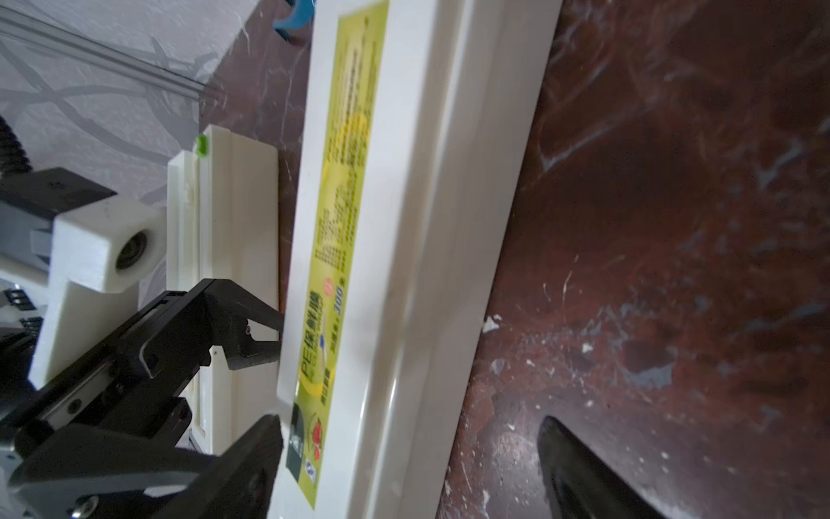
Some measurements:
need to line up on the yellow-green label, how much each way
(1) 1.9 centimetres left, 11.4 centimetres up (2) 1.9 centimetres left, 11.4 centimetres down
(1)
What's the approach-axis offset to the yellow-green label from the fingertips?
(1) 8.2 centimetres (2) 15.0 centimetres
(1)
